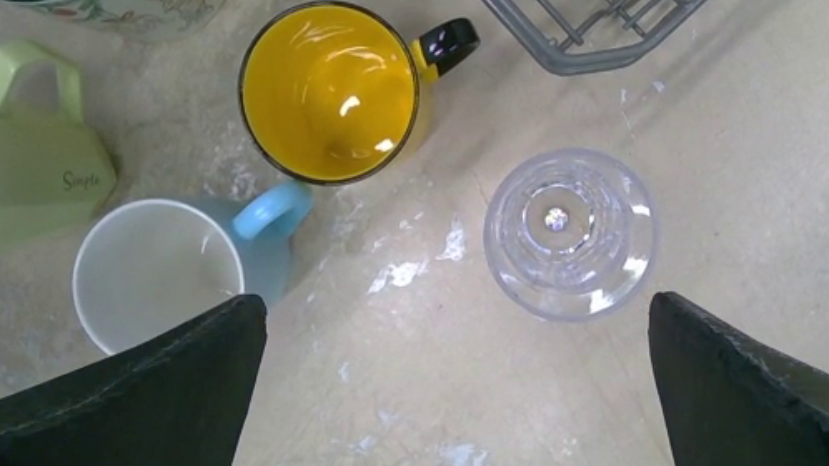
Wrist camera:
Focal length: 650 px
**To put a marker next to the yellow mug located at [333, 92] on the side farthest from the pale yellow-green mug located at [34, 153], should it go on the right or left of the yellow mug located at [333, 92] in the photo?**
right

**If a wipe transition reveals the image starting from the right edge, is the gripper revealed before or after the pale yellow-green mug located at [34, 153]?**
before

**In a Cartesian frame with y pointing up over the image, would subtracting the y of the light blue mug located at [158, 278] from the y of the yellow mug located at [333, 92] give a positive or negative number?**
positive

**Which way does the yellow mug located at [333, 92] slide in the picture if it's pulled away from the light blue mug located at [158, 278], right or left?**
right

